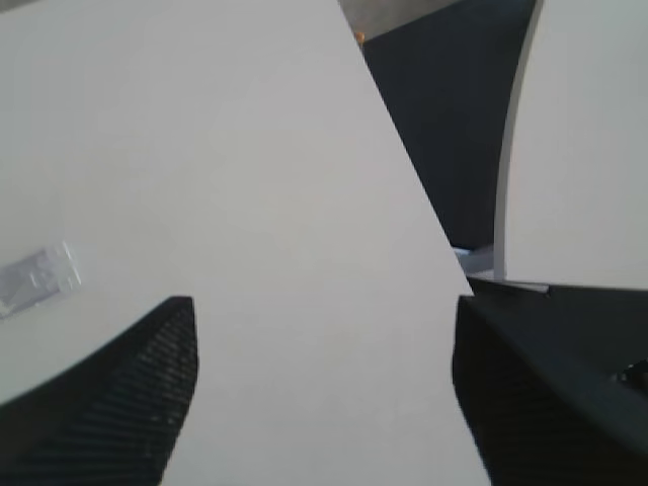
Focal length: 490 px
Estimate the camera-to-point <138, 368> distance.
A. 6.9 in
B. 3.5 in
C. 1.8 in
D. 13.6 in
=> B
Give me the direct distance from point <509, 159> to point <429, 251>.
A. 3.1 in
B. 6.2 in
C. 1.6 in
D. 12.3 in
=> B
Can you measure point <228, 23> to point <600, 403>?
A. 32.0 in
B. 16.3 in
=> B
